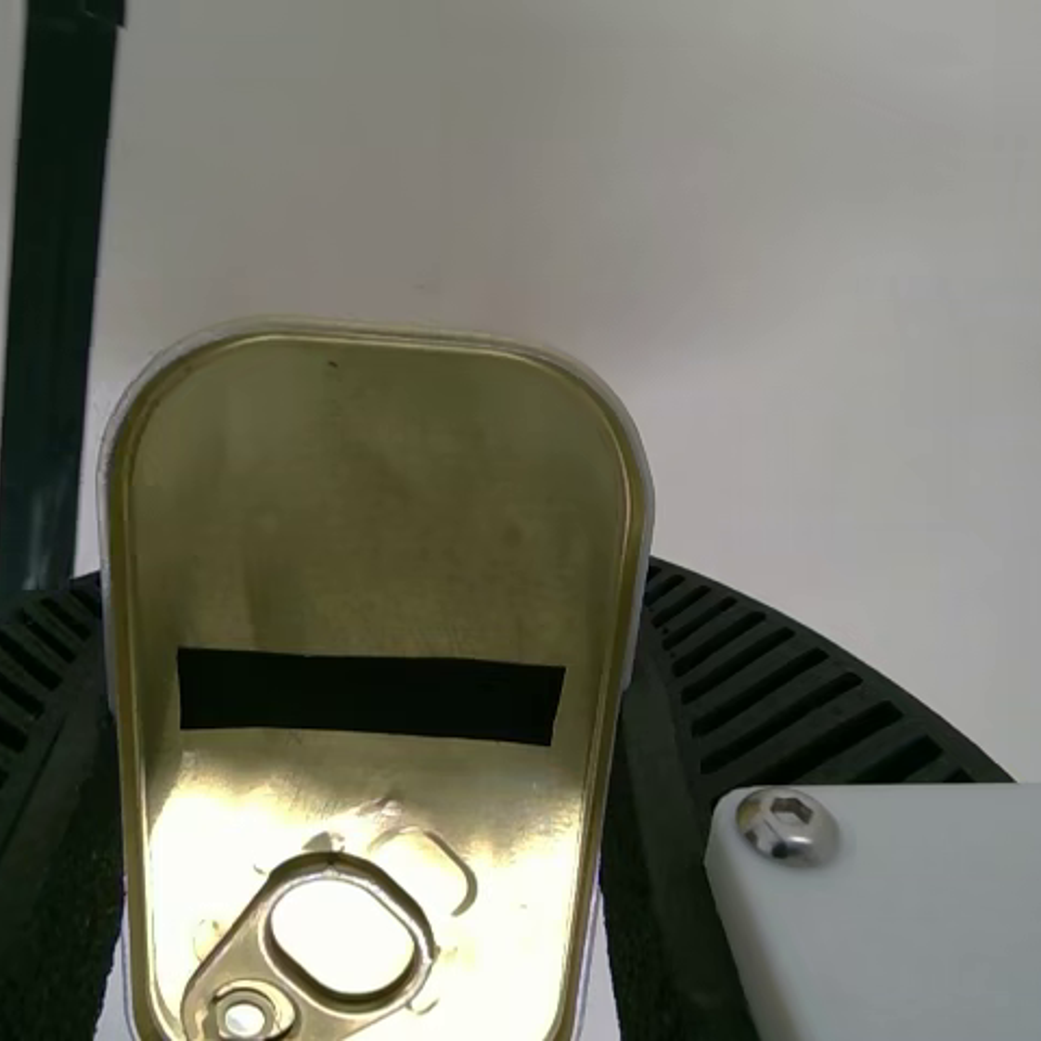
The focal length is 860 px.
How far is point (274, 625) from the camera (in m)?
0.091
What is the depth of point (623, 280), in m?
0.189
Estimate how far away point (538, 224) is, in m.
0.185
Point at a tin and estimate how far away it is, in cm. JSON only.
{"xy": [374, 499], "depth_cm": 9.0}
